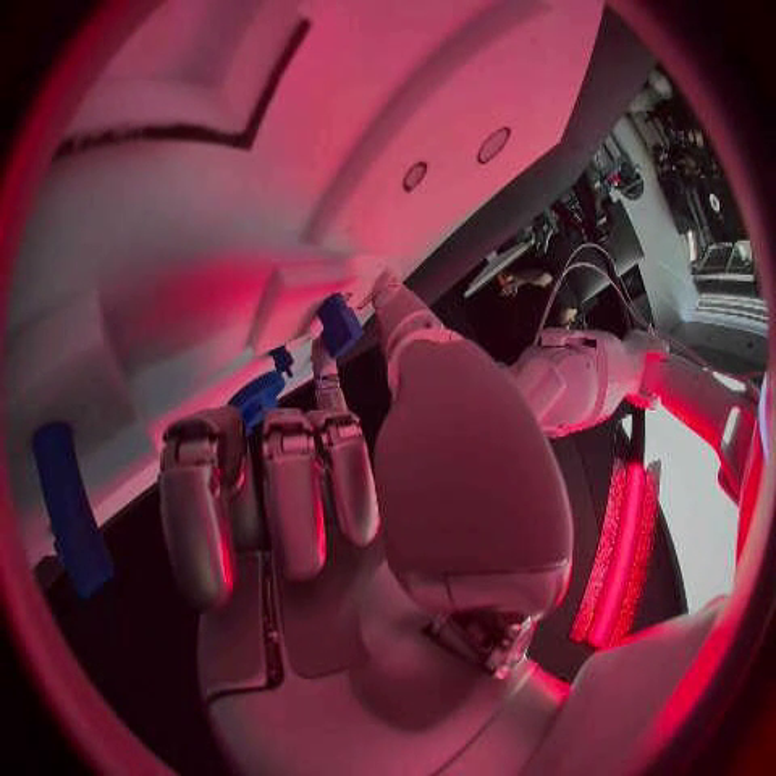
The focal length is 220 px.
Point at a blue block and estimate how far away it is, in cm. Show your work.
Location: (343, 330)
Endpoints: (322, 333), (354, 317)
Apparent size = sqrt((354 - 322)^2 + (333 - 317)^2) = 36 px
Physical size: about 2.0 cm
Distance = focal length * physical size / apparent size = 220 * 2.0 / 36 = 12.2 cm
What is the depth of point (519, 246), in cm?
108.4
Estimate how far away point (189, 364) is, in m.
0.080
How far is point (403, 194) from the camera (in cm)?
8.1
